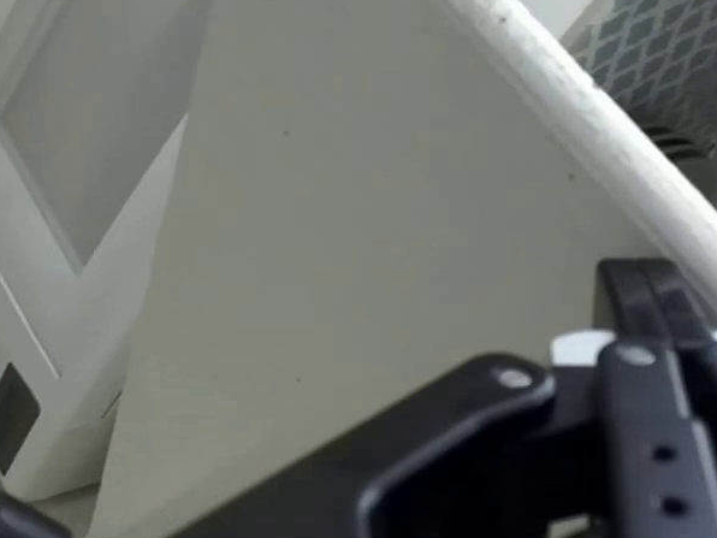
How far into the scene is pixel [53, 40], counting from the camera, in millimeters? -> 631 mm
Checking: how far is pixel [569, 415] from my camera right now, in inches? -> 4.7 in
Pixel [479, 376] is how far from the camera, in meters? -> 0.119 m
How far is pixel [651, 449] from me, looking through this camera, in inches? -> 3.8 in
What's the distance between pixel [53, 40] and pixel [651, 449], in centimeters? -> 61.3 cm
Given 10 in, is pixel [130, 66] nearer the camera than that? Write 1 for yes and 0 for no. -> 0
